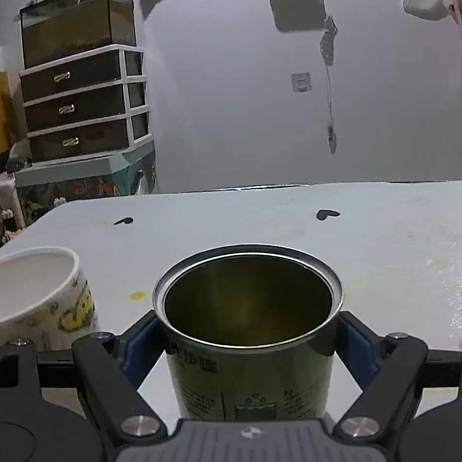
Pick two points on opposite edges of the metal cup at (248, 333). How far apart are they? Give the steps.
True span ≈ 5.7 cm
Edge pixels: (166, 333), (335, 333)
Span in the image = 335 - 166 = 169 px
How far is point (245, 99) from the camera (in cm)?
105.8
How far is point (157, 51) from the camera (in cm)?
101.4
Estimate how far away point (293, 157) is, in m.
1.115
